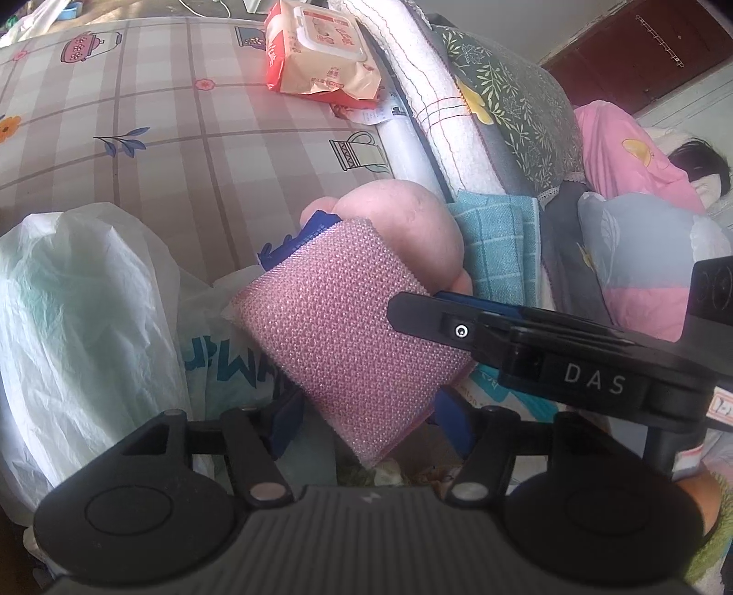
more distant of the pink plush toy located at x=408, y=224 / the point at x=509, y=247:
The point at x=509, y=247.
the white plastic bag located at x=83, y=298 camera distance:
3.2 inches.
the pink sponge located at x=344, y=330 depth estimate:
6.0 inches.
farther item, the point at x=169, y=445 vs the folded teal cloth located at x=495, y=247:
The folded teal cloth located at x=495, y=247.
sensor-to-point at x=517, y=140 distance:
13.1 inches.
